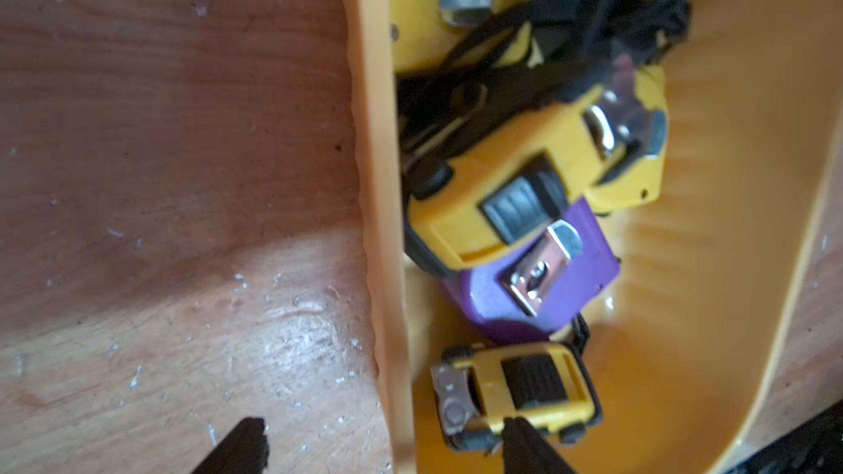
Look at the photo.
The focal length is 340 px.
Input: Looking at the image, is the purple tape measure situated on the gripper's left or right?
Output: right
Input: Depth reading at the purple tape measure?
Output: 128 mm
